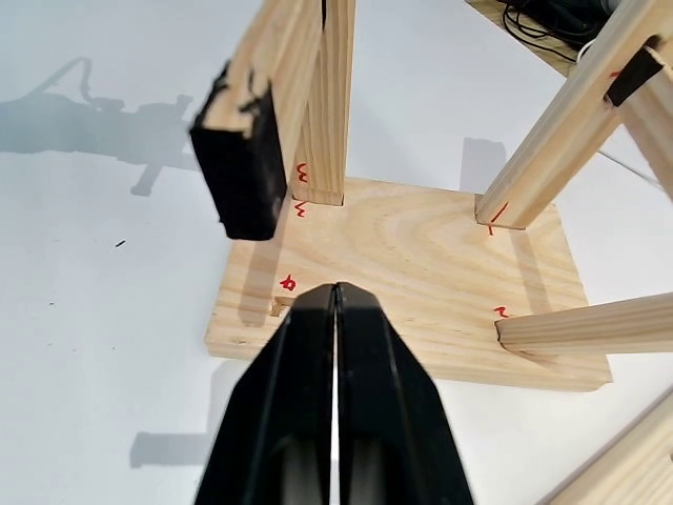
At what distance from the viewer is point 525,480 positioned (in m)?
0.18

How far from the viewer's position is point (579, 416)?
19.6 centimetres

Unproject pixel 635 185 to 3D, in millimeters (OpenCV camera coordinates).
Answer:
(287, -82, 304)

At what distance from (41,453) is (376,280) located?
19.6 cm

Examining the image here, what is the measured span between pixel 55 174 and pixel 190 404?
20.7 centimetres

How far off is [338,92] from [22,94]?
0.31 meters

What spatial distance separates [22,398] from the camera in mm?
168

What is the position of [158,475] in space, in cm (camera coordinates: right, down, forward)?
(-9.0, 10.2, 16.0)

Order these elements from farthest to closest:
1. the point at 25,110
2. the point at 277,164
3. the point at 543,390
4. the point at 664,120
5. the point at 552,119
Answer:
1. the point at 25,110
2. the point at 543,390
3. the point at 552,119
4. the point at 664,120
5. the point at 277,164

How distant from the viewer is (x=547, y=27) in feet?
1.51

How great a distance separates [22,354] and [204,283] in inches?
4.05

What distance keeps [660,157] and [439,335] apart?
123mm

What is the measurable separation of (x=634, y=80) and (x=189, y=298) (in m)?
0.25

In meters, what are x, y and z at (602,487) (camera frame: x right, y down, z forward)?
(0.149, 0.121, 0.176)

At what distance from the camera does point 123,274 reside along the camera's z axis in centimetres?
20.7

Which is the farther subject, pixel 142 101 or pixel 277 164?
pixel 142 101

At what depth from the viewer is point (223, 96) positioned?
7.2cm

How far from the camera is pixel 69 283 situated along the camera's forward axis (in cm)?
20.0

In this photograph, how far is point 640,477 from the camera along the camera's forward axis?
0.18 meters

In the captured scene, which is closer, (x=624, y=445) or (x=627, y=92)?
(x=627, y=92)

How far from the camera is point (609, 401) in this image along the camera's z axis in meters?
0.20

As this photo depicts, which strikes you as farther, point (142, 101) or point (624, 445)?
point (142, 101)

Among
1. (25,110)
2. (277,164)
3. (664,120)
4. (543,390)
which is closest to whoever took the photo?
(277,164)
